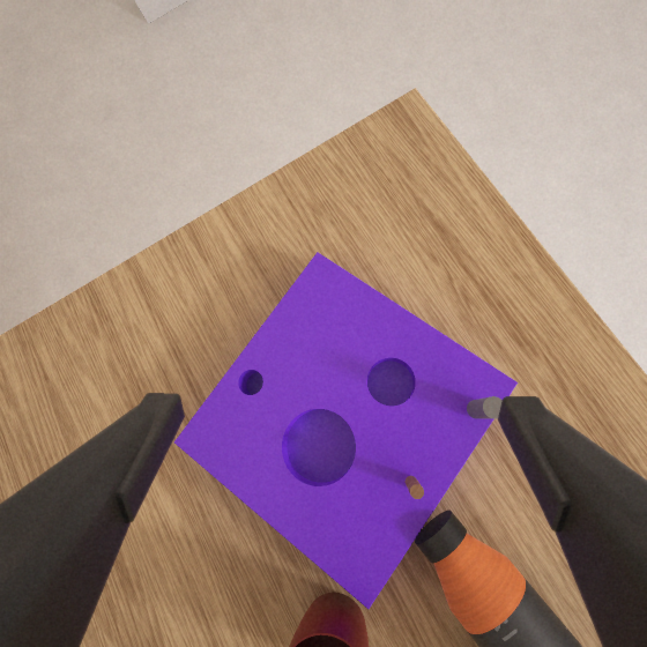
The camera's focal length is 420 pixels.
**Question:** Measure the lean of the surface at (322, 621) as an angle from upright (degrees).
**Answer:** 1 degree.

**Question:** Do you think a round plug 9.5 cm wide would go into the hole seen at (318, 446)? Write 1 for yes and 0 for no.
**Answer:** 0

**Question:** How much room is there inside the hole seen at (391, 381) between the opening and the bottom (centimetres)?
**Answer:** 1.7 cm.

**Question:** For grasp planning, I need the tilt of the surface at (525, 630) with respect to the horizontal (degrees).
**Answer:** 11 degrees.

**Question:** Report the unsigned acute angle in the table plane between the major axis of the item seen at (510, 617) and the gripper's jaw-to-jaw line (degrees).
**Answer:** 50 degrees.

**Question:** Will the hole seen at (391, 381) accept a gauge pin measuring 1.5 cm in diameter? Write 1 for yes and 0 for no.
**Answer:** 1

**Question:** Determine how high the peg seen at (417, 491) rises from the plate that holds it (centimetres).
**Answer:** 3.7 cm.

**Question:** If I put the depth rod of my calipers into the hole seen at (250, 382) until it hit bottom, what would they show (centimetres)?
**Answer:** 1.9 cm.

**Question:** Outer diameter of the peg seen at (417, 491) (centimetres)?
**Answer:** 0.8 cm.

